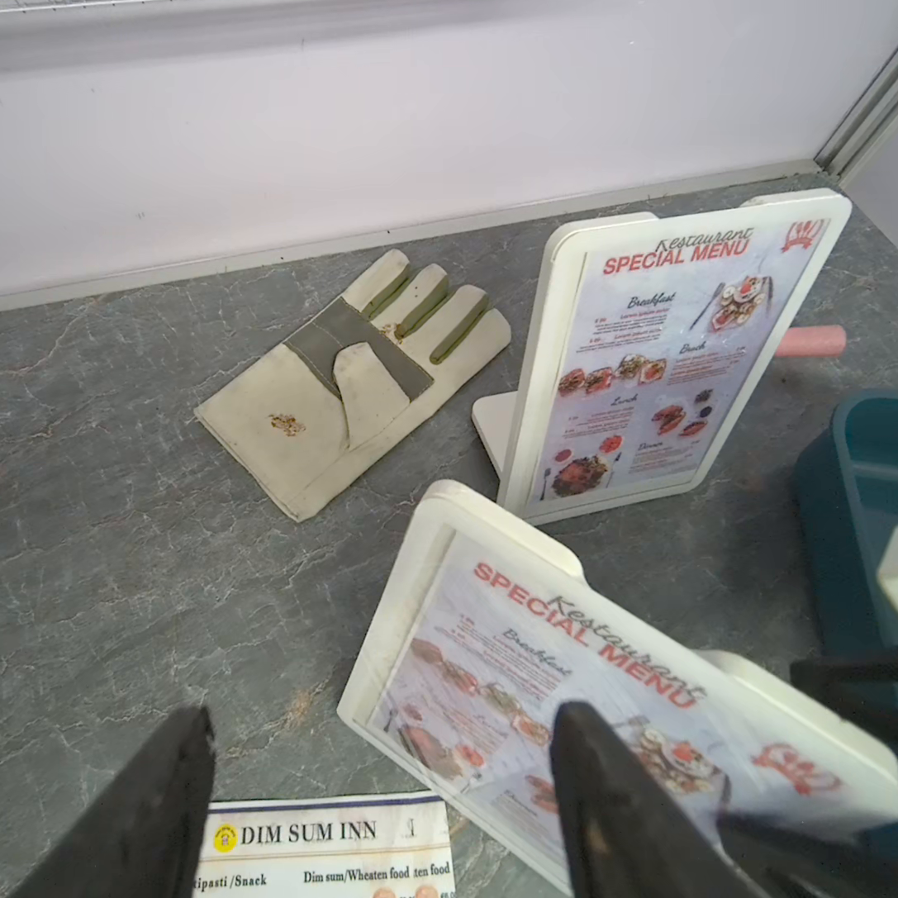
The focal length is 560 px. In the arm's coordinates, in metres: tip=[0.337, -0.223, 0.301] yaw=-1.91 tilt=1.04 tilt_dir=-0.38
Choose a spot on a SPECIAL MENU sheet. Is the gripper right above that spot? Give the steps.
SPECIAL MENU sheet: at (581, 662)
Spot straight below the gripper: (342, 787)
Error right in the image: about 0.070 m
Error up in the image: about 0.026 m
Image right, in the arm's axes = (cos(yaw), sin(yaw)) = (cos(-1.91), sin(-1.91)) = (-0.333, -0.943)
Image up, in the arm's axes = (-sin(yaw), cos(yaw)) = (0.943, -0.333)
Move = error right * image right + error up * image up = 0.070 * (-0.333, -0.943) + 0.026 * (0.943, -0.333) = (0.001, -0.075) m
Target = tip + move = (0.337, -0.223) + (0.001, -0.075) = (0.338, -0.298) m
Distance to move = sqrt(0.001^2 + (-0.075)^2) = 0.075 m
Lined up (within 0.02 m)? 0.075 >= 0.02, so no
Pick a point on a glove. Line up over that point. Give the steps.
Glove: at (342, 389)
Spot straight below the gripper: (342, 787)
Error right in the image: about -0.006 m
Error up in the image: about 0.265 m
Image right, in the arm's axes = (cos(yaw), sin(yaw)) = (cos(-1.91), sin(-1.91)) = (-0.333, -0.943)
Image up, in the arm's axes = (-sin(yaw), cos(yaw)) = (0.943, -0.333)
Move = error right * image right + error up * image up = -0.006 * (-0.333, -0.943) + 0.265 * (0.943, -0.333) = (0.252, -0.083) m
Target = tip + move = (0.337, -0.223) + (0.252, -0.083) = (0.589, -0.306) m
Distance to move = sqrt(0.252^2 + (-0.083)^2) = 0.265 m
Lined up before the move (within 0.02 m)? 0.265 >= 0.02, so no
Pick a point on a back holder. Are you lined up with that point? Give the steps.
Back holder: at (551, 347)
Spot straight below the gripper: (342, 787)
Error right in the image: about 0.109 m
Error up in the image: about 0.191 m
Image right, in the arm's axes = (cos(yaw), sin(yaw)) = (cos(-1.91), sin(-1.91)) = (-0.333, -0.943)
Image up, in the arm's axes = (-sin(yaw), cos(yaw)) = (0.943, -0.333)
Move = error right * image right + error up * image up = 0.109 * (-0.333, -0.943) + 0.191 * (0.943, -0.333) = (0.144, -0.166) m
Target = tip + move = (0.337, -0.223) + (0.144, -0.166) = (0.481, -0.389) m
Distance to move = sqrt(0.144^2 + (-0.166)^2) = 0.220 m
Lined up (within 0.02 m)? 0.220 >= 0.02, so no
